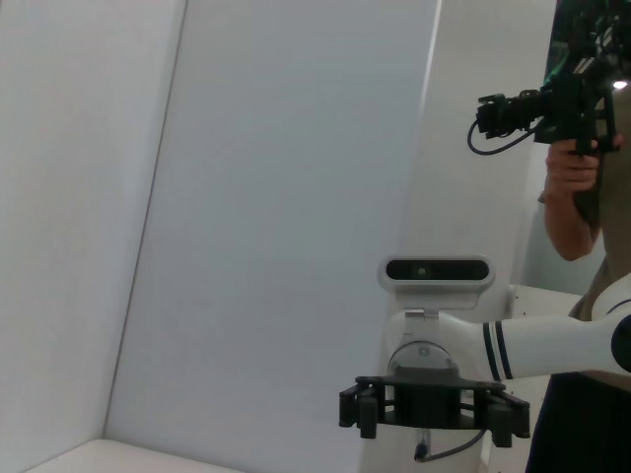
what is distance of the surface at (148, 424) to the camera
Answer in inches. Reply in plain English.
That's 35.0 inches.
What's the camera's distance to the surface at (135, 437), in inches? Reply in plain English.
I'd estimate 34.9 inches.
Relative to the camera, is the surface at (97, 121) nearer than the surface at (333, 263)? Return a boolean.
True
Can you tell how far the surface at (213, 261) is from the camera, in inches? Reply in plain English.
34.9 inches or so.
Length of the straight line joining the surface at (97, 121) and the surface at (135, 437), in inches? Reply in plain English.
Just about 18.1 inches.
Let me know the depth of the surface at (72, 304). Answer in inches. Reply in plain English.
The depth is 29.8 inches.
